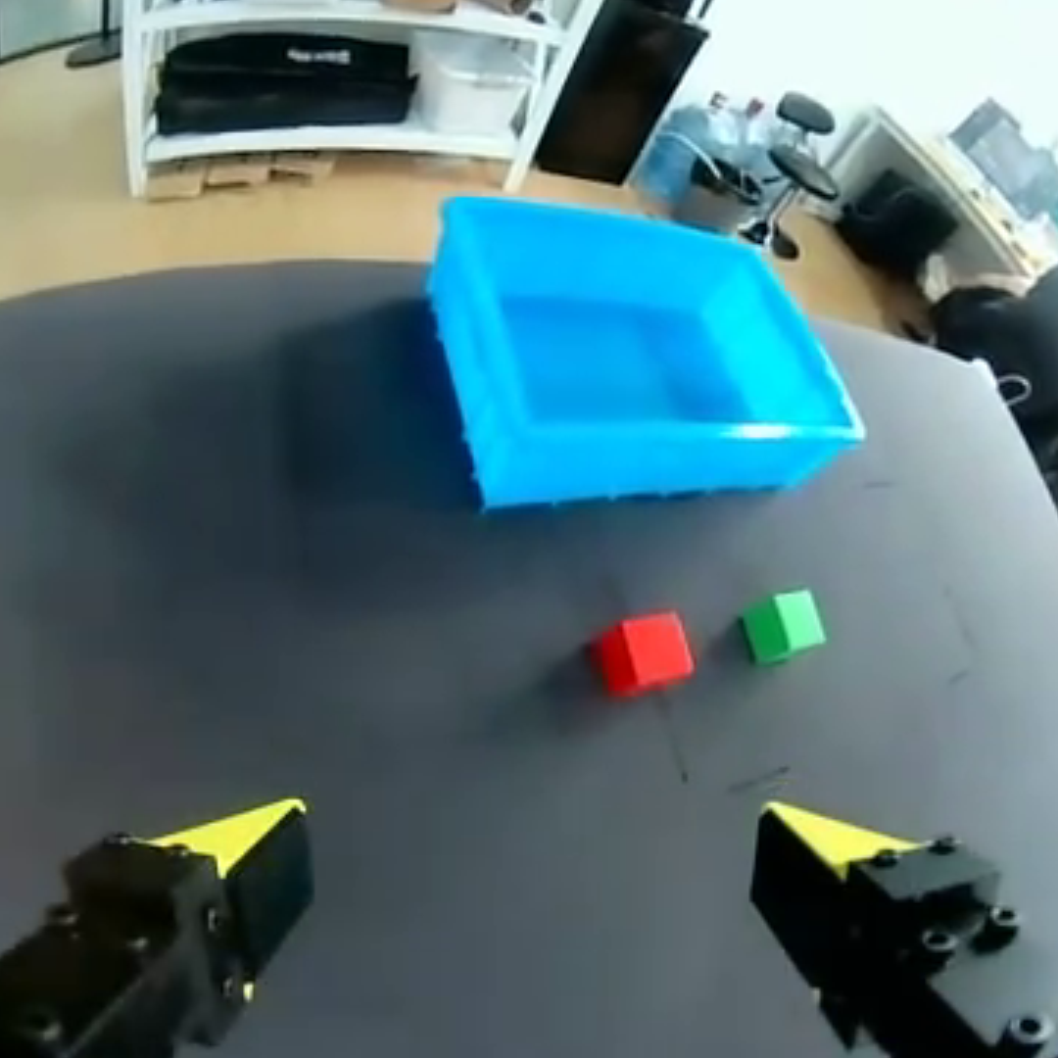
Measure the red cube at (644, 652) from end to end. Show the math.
True size ≈ 4.0 cm
Edge pixels: (602, 667), (685, 638)
Apparent size = sqrt((685 - 602)^2 + (667 - 638)^2) = 88 px
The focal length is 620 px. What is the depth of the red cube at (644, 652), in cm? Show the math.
Distance = focal length * true size / apparent size = 620 * 4.0 / 88 = 28.2 cm
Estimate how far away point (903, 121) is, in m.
1.66
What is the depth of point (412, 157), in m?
1.52
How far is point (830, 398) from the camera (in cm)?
33.4
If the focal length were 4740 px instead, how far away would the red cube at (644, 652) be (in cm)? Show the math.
Distance = focal length * true size / apparent size = 4740 * 4.0 / 88 = 215.5 cm
